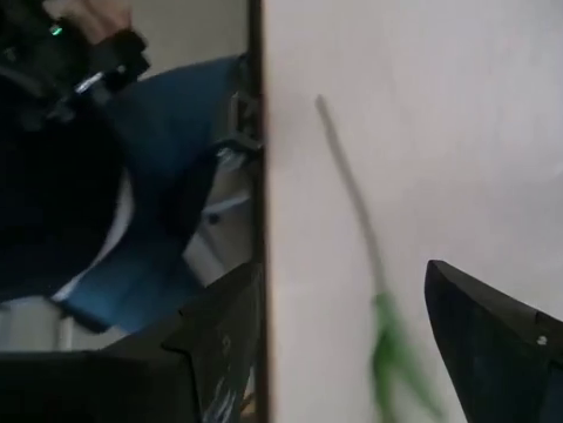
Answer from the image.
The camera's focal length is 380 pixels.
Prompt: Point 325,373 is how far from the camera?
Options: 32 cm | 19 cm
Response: 32 cm

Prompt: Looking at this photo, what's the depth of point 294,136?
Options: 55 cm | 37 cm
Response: 37 cm

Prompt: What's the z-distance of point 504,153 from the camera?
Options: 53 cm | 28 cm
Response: 28 cm

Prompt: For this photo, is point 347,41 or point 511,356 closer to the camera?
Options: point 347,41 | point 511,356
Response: point 511,356

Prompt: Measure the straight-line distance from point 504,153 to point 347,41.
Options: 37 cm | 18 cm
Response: 18 cm

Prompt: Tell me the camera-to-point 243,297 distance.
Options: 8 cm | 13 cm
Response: 8 cm

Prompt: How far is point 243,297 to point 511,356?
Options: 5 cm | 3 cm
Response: 5 cm

